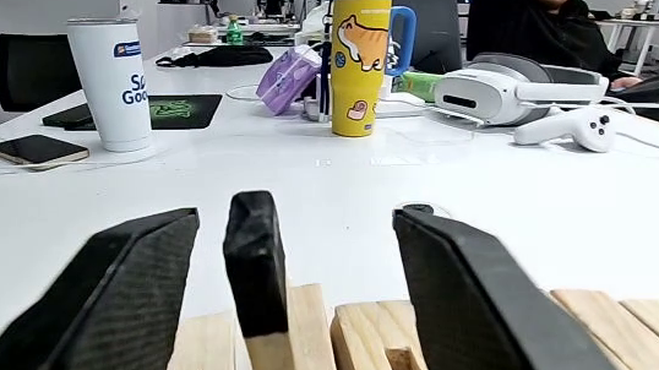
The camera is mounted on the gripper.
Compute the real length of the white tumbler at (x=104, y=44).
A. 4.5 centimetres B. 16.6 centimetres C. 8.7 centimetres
B.
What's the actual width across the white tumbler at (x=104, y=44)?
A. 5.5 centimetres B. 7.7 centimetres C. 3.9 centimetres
B.
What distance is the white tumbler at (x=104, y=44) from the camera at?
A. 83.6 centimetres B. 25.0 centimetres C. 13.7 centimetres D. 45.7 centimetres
D.
